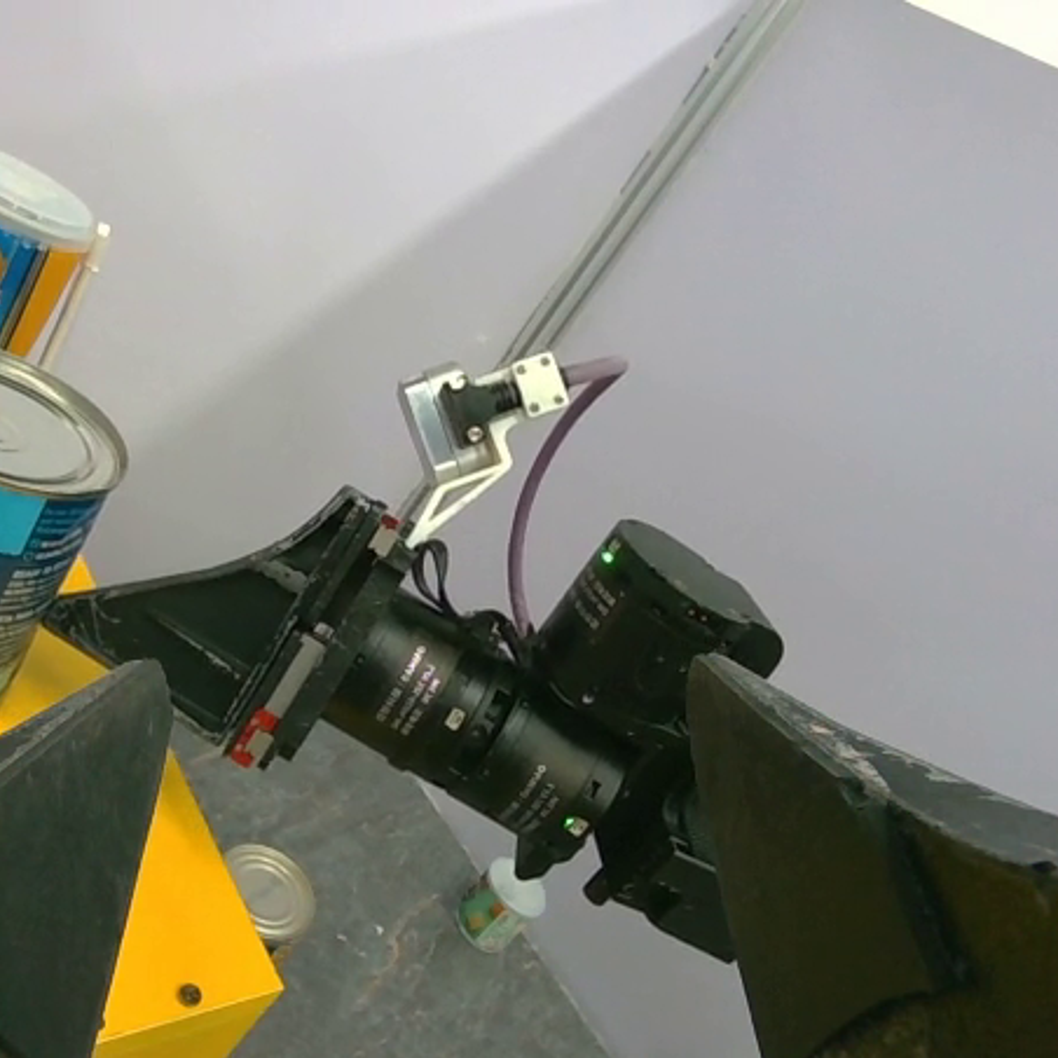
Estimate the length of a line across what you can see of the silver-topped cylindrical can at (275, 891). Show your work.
Actual size ~ 7.4 cm
Edge pixels: (255, 845), (296, 937)
Apparent size = sqrt((296 - 255)**2 + (937 - 845)**2) = 101 px
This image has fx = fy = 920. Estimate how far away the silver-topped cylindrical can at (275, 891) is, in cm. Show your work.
Distance = focal length * actual size / apparent size = 920 * 7.4 / 101 = 67.4 cm
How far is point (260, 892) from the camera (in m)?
0.657
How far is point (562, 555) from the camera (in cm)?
103.2
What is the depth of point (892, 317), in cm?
83.1
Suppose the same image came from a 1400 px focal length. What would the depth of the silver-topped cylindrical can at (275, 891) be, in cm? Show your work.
Distance = focal length * actual size / apparent size = 1400 * 7.4 / 101 = 102.6 cm
